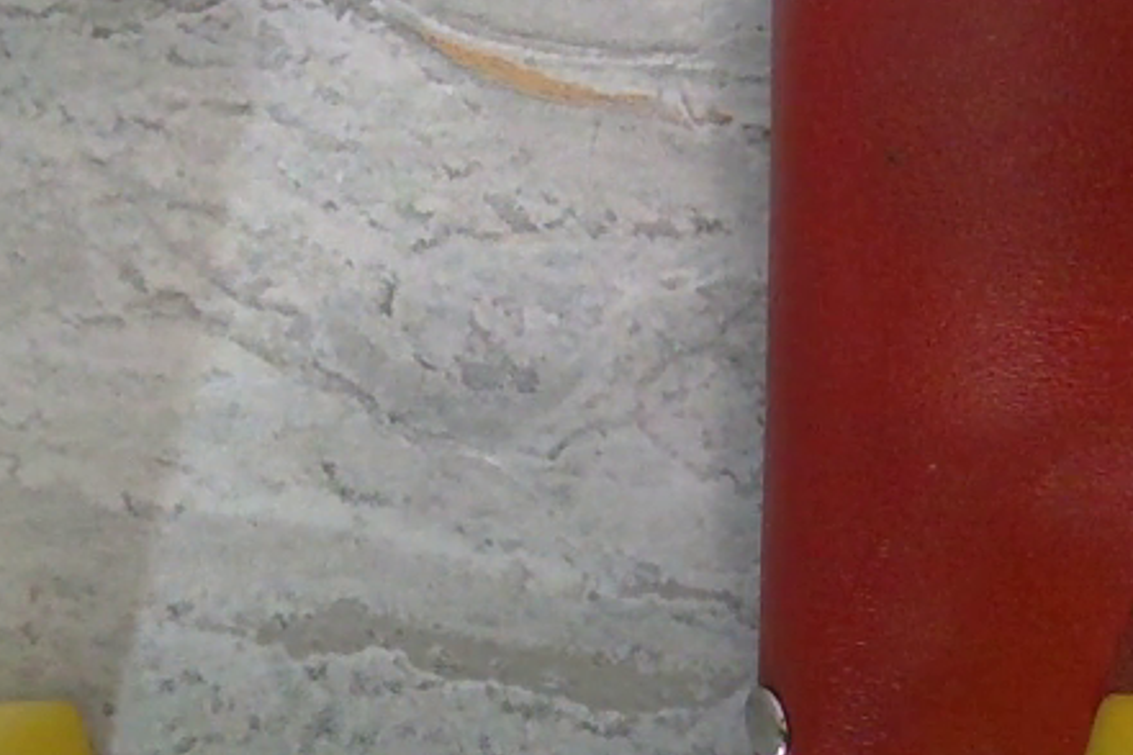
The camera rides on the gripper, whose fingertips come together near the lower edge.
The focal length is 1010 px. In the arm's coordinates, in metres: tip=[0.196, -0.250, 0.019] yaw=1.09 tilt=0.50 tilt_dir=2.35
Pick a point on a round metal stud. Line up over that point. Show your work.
Round metal stud: pixel (764, 712)
Going straight down, the gripper lands at: (570, 729)
Offset right in the picture ~ 0.017 m
Offset up in the picture ~ 0.003 m
Picture right, in the arm's axes = (cos(yaw), sin(yaw)) = (cos(1.09), sin(1.09)) = (0.462, 0.887)
Picture up, in the arm's axes = (-sin(yaw), cos(yaw)) = (-0.887, 0.462)
Move = offset right * picture right + offset up * picture up = 0.017 * (0.462, 0.887) + 0.003 * (-0.887, 0.462) = (0.005, 0.016) m
New position = tip + move = (0.196, -0.250) + (0.005, 0.016) = (0.201, -0.234) m
Length of the move = sqrt(0.005**2 + 0.016**2) = 0.017 m
Already lined up (within 0.02 m)? 0.017 < 0.02, so yes
